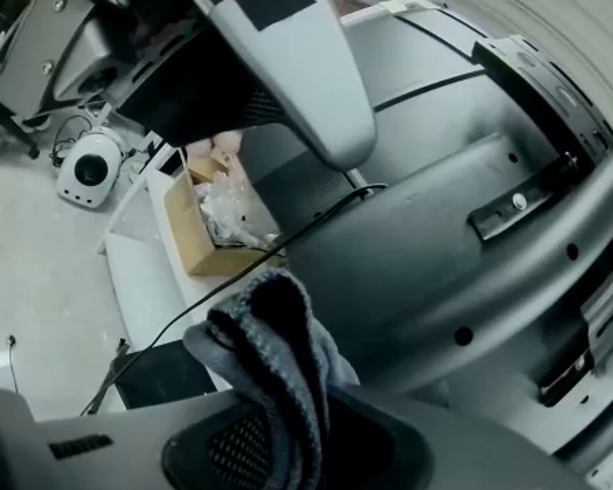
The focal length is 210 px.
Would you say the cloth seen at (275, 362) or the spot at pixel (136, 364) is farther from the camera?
the spot at pixel (136, 364)
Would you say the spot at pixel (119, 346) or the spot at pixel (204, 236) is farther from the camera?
the spot at pixel (119, 346)
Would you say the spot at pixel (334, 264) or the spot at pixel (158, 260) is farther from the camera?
the spot at pixel (158, 260)
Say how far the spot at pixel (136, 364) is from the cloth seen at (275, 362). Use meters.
around 0.449m
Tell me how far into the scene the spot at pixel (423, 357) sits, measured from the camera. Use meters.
around 0.157m
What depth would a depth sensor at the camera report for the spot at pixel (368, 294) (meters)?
around 0.185m
